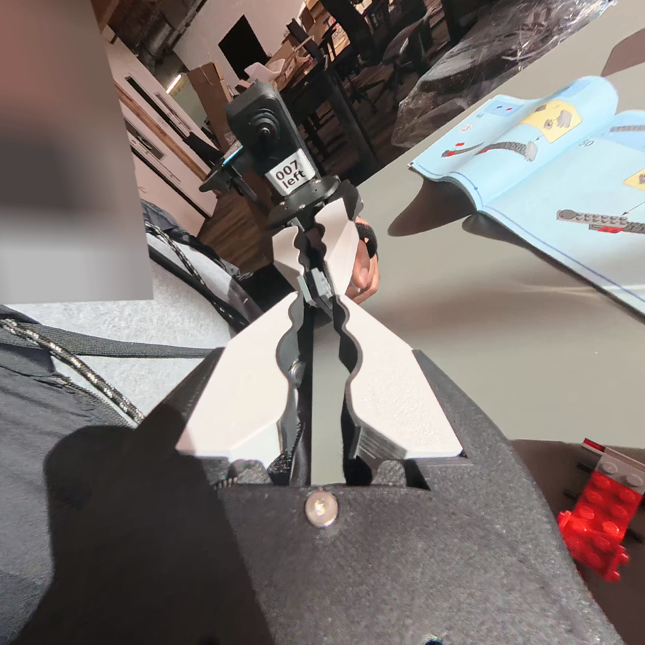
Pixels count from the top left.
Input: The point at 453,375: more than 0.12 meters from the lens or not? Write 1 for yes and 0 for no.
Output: 1
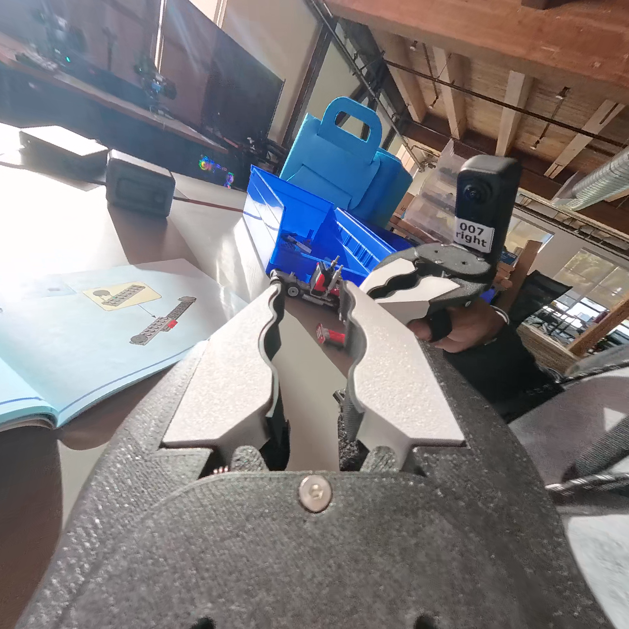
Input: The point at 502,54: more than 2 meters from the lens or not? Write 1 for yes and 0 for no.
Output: 1
